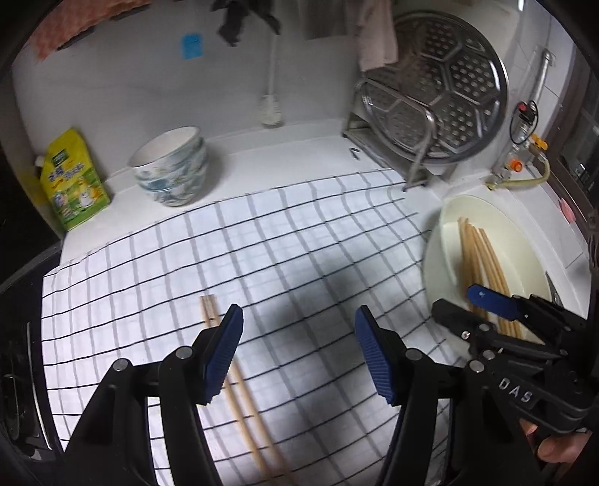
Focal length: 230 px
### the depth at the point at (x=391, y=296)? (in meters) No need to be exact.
Roughly 0.27 meters.

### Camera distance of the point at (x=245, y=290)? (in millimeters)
Its depth is about 263 millimeters.

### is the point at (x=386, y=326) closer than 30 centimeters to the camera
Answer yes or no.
Yes.

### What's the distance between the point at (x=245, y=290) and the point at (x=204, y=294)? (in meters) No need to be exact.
~0.05 meters

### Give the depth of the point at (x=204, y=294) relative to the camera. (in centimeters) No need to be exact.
25 centimeters.

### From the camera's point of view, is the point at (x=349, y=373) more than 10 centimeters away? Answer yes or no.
Yes.

